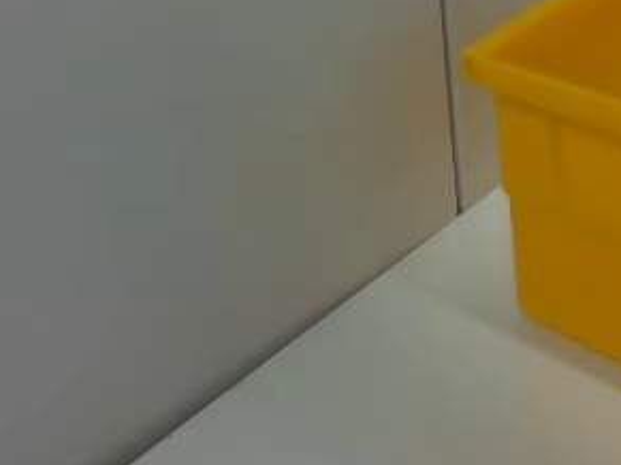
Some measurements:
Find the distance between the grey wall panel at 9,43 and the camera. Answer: around 0.365 meters
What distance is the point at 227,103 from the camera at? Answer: around 0.435 meters
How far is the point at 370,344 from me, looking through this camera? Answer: around 0.497 meters
